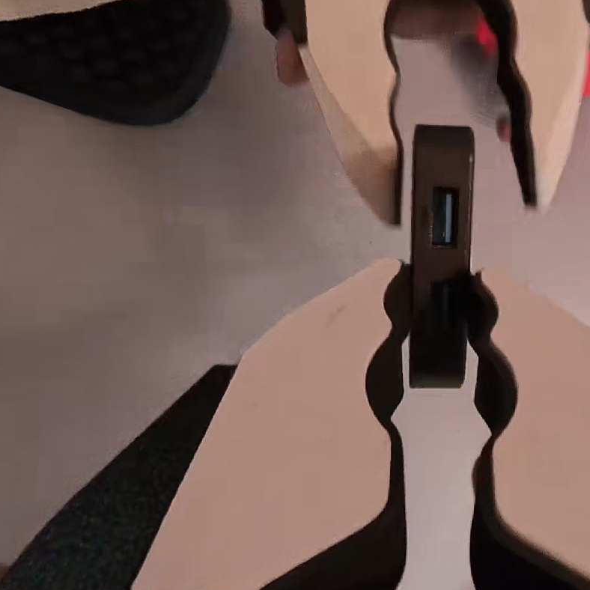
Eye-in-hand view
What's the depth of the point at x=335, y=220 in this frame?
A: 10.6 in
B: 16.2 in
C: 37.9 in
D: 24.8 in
B
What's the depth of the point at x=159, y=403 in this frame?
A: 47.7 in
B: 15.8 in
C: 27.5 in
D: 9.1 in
B
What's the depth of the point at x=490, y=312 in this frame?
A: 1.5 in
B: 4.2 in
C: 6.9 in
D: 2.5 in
B
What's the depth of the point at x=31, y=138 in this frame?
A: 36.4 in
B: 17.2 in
B
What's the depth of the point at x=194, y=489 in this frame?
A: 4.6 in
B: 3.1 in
B
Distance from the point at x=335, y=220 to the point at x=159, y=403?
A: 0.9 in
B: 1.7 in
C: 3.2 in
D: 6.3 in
D
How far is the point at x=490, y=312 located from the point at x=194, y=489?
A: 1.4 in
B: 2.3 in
B
